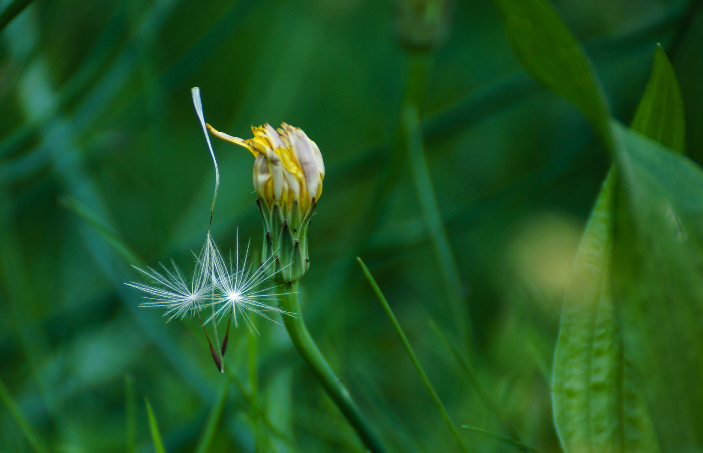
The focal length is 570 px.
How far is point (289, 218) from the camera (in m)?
0.062
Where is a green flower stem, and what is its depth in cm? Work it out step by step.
Pixel: (435, 220)
Edge pixels: (405, 102), (469, 349)
Apparent size = √((469 − 405)² + (349 − 102)²) = 255 px
Actual size ≈ 4.7 cm
Distance from the camera = focal length × actual size / apparent size = 570 × 4.7 / 255 = 10.5 cm
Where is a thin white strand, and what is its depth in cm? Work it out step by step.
Pixel: (207, 138)
Edge pixels: (196, 86), (211, 225)
Apparent size = √((211 − 196)² + (225 − 86)²) = 140 px
Actual size ≈ 1.4 cm
Distance from the camera = focal length × actual size / apparent size = 570 × 1.4 / 140 = 5.7 cm
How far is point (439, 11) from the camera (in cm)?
12.0
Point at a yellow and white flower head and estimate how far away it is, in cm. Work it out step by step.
Pixel: (284, 193)
Edge pixels: (282, 123), (295, 280)
Apparent size = √((295 − 282)² + (280 − 123)²) = 158 px
Actual size ≈ 1.7 cm
Distance from the camera = focal length × actual size / apparent size = 570 × 1.7 / 158 = 6.1 cm
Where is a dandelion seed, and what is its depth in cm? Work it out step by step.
Pixel: (241, 287)
Edge pixels: (213, 242), (255, 329)
Apparent size = √((255 − 213)² + (329 − 242)²) = 97 px
Actual size ≈ 1.2 cm
Distance from the camera = focal length × actual size / apparent size = 570 × 1.2 / 97 = 7.1 cm
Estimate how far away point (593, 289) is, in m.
0.059
